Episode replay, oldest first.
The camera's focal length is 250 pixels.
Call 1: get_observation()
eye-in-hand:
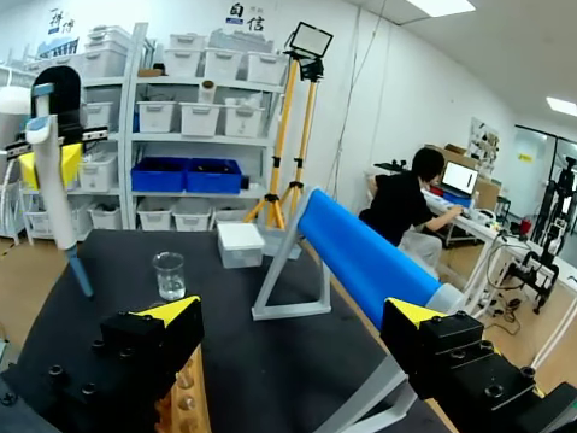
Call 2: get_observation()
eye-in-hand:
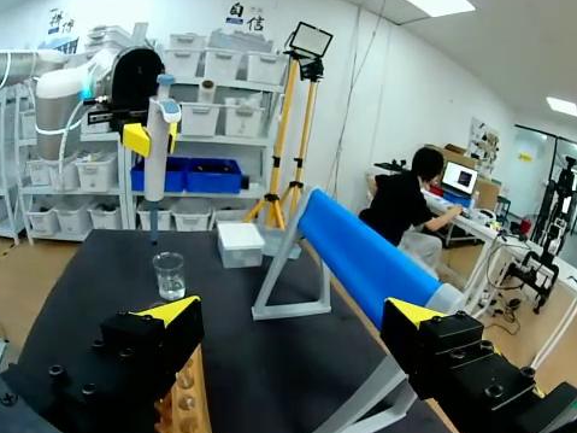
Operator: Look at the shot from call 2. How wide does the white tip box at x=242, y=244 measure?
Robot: I'd estimate 0.12 meters.
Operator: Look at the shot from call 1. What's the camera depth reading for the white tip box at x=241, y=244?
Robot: Looks like 0.61 meters.
